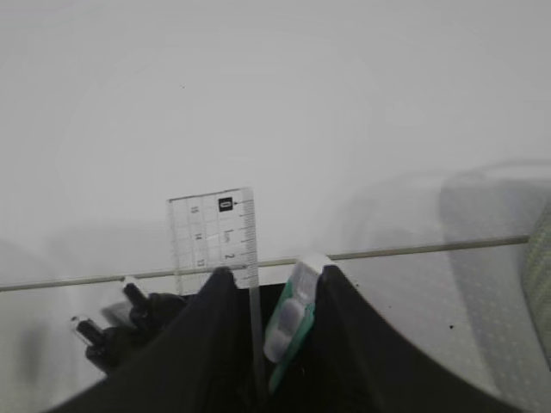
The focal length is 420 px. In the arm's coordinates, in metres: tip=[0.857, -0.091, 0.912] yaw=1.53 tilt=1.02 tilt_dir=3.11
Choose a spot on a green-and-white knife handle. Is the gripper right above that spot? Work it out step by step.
Green-and-white knife handle: pixel (288, 317)
Going straight down, the gripper lands at: (274, 322)
Gap right in the image ~ 0.006 m
Gap up in the image ~ 0.001 m
Image right, in the arm's axes = (cos(yaw), sin(yaw)) = (cos(1.53), sin(1.53)) = (0.041, 0.999)
Image up, in the arm's axes = (-sin(yaw), cos(yaw)) = (-0.999, 0.041)
Move = gap right * image right + gap up * image up = 0.006 * (0.041, 0.999) + 0.001 * (-0.999, 0.041) = (-0.001, 0.006) m
Target = tip + move = (0.857, -0.091) + (-0.001, 0.006) = (0.856, -0.085) m
Length of the move = sqrt((-0.001)**2 + 0.006**2) = 0.006 m
Lined up (within 0.02 m)? 0.006 < 0.02, so yes
